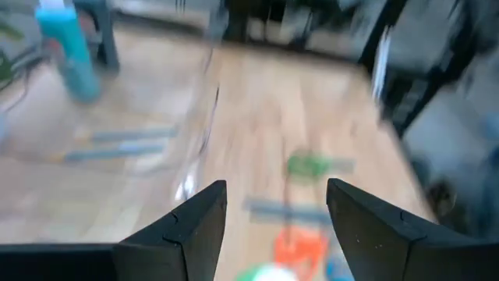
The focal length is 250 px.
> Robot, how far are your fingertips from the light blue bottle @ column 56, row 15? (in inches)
16.3 inches
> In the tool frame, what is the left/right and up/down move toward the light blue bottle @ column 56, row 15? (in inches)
left 11.0 inches; up 4.1 inches
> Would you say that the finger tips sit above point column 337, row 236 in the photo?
yes
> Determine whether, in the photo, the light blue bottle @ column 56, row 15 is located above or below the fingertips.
above
